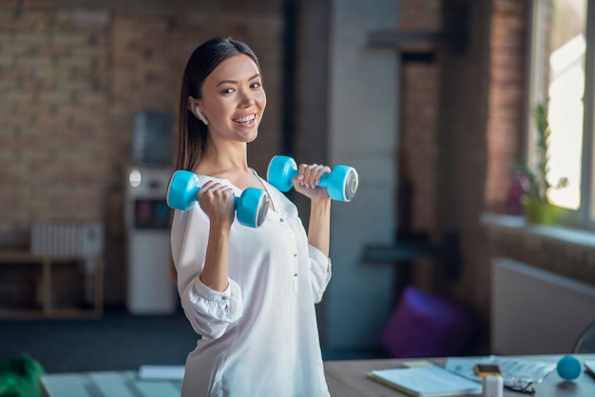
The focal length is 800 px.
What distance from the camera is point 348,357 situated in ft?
17.6

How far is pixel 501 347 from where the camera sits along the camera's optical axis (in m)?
4.59

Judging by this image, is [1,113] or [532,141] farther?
[1,113]

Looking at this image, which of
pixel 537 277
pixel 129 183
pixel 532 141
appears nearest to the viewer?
pixel 537 277

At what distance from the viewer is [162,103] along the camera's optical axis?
24.2 ft

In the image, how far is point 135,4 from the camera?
7.25 m

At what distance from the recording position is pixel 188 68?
5.93ft

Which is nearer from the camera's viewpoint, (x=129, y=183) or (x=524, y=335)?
(x=524, y=335)

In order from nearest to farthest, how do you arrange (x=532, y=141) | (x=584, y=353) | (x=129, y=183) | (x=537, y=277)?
(x=584, y=353)
(x=537, y=277)
(x=532, y=141)
(x=129, y=183)

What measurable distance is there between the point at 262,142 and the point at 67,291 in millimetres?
2272

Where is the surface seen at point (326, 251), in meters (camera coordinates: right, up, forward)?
(0.07, -0.13, 2.02)

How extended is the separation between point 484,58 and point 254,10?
291cm

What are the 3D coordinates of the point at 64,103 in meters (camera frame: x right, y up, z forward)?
(-2.13, 0.87, 7.27)

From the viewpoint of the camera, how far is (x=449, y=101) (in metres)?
5.78

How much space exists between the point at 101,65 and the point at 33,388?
4.56 m

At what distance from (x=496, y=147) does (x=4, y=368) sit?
3.26 meters

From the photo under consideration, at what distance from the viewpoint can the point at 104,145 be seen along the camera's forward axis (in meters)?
7.36

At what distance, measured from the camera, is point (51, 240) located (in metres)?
6.98

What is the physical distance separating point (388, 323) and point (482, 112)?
5.09 feet

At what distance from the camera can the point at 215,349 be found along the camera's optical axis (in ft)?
5.69

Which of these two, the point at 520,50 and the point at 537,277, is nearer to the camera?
the point at 537,277

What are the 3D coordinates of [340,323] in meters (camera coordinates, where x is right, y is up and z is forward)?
(0.30, -0.86, 5.48)

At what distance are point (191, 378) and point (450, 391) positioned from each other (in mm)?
747
